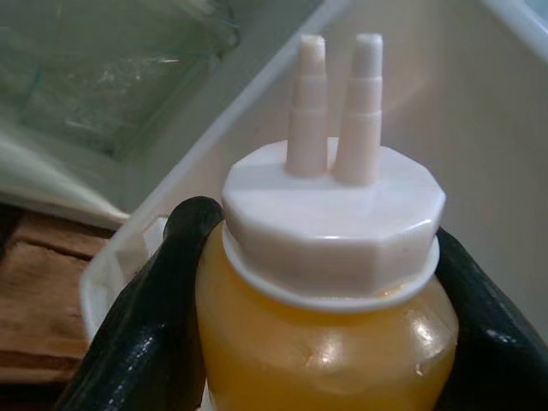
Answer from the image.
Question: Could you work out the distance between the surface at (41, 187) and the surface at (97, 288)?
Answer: The Euclidean distance from the surface at (41, 187) to the surface at (97, 288) measures 14.3 cm.

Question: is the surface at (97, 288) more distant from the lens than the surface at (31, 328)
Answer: No.

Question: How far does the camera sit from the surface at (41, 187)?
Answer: The surface at (41, 187) has a depth from the camera of 34.1 cm.

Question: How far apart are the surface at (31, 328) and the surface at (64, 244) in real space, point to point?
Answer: As the crow flies, the surface at (31, 328) to the surface at (64, 244) is 9.0 cm.

